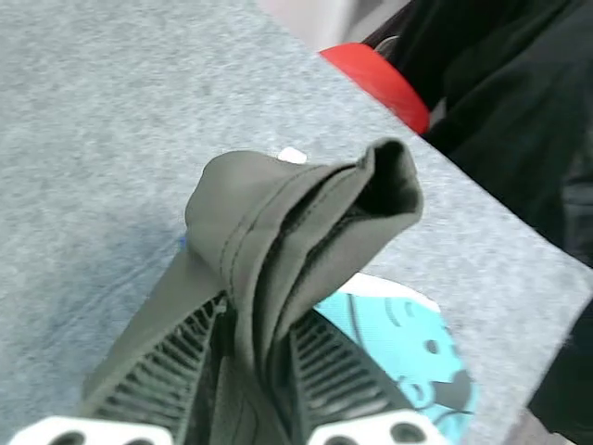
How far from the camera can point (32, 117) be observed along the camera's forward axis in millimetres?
349

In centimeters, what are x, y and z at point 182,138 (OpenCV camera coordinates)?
(-9.3, -6.8, 36.4)

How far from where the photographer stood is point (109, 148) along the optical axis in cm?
35.0

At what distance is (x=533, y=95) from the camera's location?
0.42 m

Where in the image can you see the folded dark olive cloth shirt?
(296,223)

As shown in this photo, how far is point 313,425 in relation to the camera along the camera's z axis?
0.264ft

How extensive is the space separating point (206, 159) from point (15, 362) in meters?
0.20

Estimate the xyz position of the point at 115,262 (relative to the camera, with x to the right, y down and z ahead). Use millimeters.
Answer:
(-132, 34, 318)

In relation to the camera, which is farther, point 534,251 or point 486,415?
point 534,251

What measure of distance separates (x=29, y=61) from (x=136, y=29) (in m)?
0.10

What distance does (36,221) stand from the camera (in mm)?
320

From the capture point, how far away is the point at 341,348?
9.8 centimetres

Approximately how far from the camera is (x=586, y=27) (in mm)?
399

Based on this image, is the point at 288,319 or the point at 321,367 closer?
the point at 321,367

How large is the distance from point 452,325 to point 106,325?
26.5 centimetres

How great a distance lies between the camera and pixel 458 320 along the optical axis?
344mm

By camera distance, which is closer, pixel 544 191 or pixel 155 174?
pixel 155 174

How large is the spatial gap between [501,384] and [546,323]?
6.9 cm

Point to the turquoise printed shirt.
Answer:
[408, 348]
